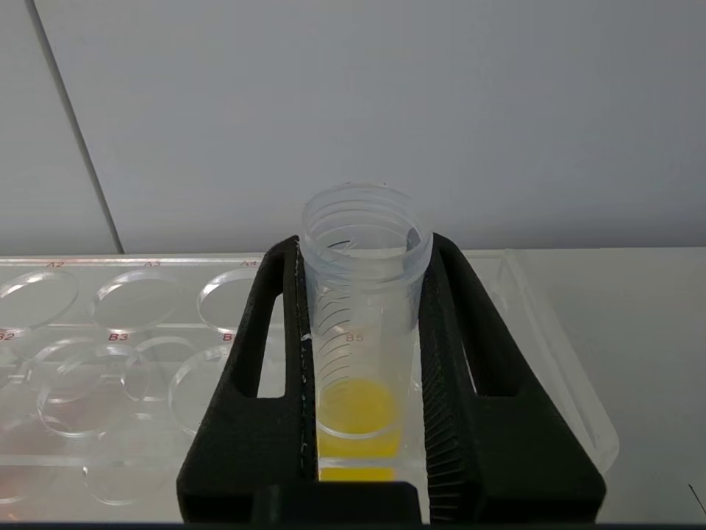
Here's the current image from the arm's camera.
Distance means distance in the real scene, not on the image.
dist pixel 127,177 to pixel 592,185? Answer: 0.276 m
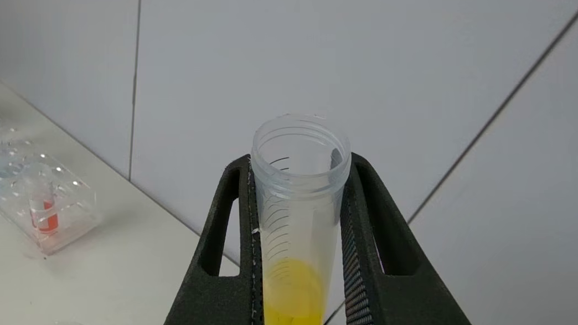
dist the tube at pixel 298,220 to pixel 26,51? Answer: 0.694 m
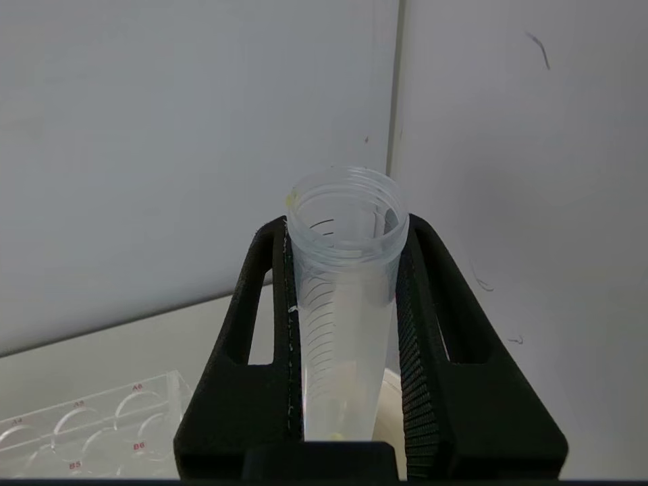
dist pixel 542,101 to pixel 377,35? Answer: 0.131 m
